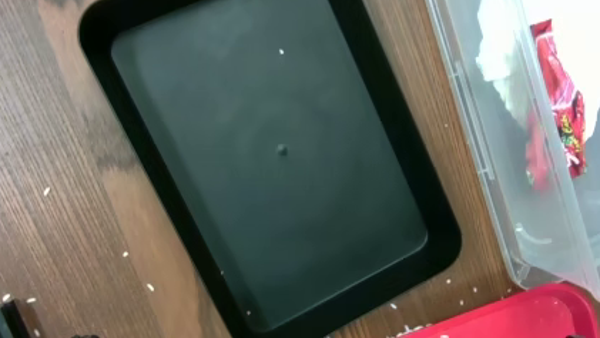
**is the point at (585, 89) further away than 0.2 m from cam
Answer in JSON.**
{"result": true}

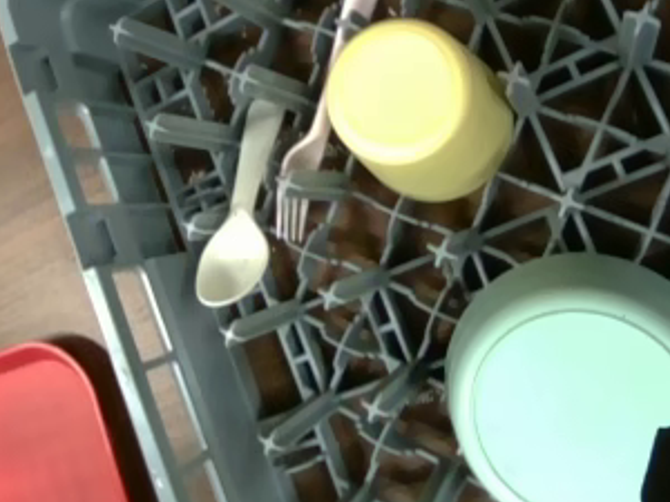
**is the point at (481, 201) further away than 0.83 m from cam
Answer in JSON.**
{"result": false}

